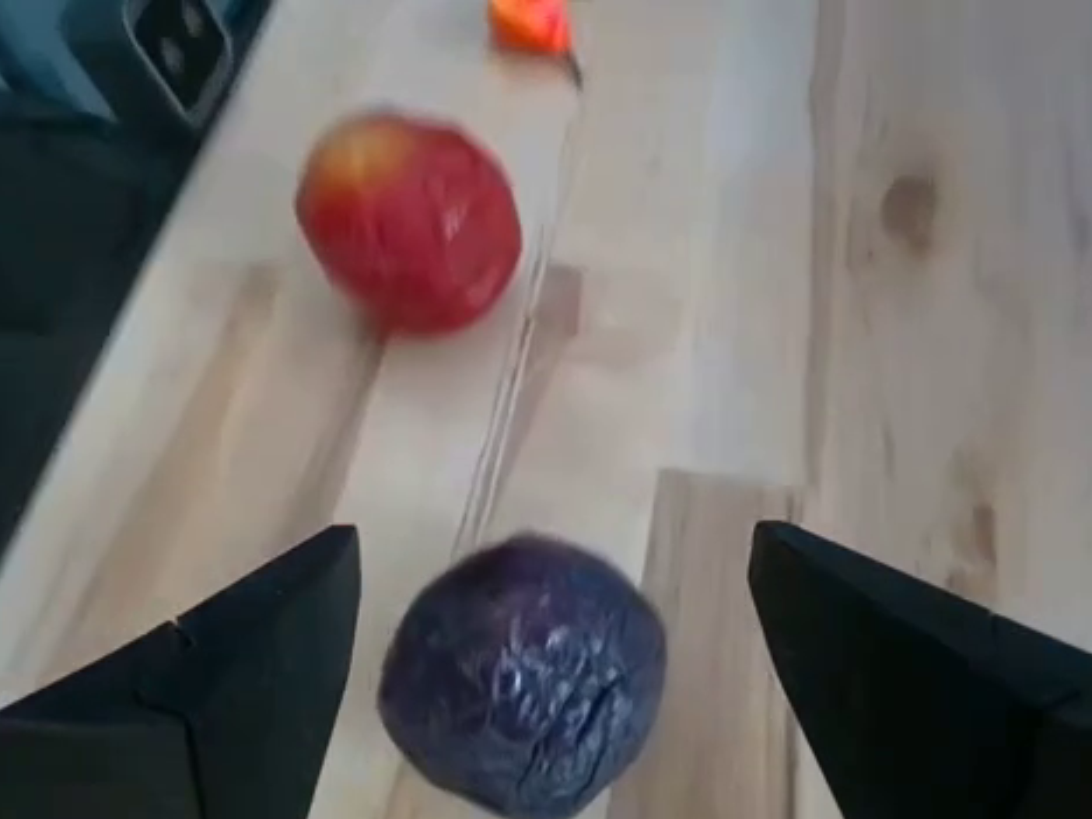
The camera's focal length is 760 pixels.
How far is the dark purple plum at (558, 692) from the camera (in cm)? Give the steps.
True size ≈ 5.6 cm
Edge pixels: (404, 615), (646, 736)
Size in pixels = √((646 - 404)² + (736 - 615)²) = 271 px
Depth = focal length · true size / size in pixels = 760 · 5.6 / 271 = 15.7 cm
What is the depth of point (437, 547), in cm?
21.5
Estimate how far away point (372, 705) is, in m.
0.200
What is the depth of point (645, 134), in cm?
26.8
